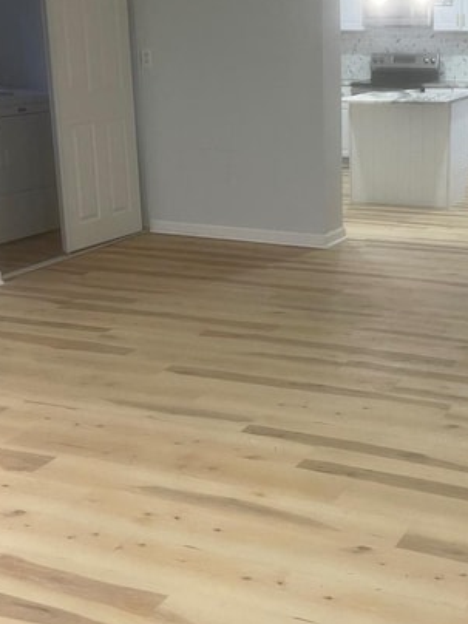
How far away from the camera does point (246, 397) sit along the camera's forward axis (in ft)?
12.5

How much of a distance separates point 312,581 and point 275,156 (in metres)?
4.12

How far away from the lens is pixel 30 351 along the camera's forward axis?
445cm

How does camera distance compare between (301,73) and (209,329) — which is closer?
(209,329)

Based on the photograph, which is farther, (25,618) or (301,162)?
(301,162)

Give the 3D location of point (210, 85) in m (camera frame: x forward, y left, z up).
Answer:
(6.41, 0.15, 1.50)

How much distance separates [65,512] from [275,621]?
87 cm

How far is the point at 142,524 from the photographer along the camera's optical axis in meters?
2.89

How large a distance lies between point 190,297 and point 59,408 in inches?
62.2

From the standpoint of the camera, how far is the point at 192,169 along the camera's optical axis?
6658 millimetres

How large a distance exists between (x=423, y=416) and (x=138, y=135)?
3.85m

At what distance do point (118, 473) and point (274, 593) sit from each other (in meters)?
0.89

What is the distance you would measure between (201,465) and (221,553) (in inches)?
22.3

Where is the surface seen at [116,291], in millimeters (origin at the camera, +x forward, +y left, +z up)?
(5413, 642, 117)

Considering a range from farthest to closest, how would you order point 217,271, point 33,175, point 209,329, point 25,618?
point 33,175, point 217,271, point 209,329, point 25,618

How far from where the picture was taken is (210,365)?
165 inches

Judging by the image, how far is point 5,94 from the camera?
6.85 meters

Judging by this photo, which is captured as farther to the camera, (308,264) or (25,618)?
(308,264)

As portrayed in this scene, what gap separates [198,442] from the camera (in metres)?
3.42

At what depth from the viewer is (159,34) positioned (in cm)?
651

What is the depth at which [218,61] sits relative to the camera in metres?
6.34

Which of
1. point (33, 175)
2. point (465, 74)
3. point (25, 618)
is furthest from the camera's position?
point (465, 74)

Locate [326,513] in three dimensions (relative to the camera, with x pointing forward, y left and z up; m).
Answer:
(2.89, -0.28, -0.61)
